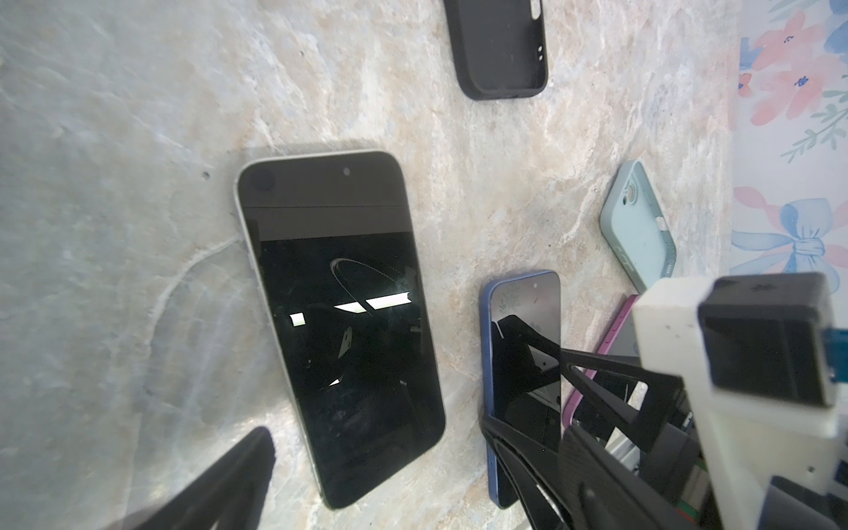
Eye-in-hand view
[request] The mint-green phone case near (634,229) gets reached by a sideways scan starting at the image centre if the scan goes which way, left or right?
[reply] right
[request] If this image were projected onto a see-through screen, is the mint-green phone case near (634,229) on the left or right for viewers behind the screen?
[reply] left
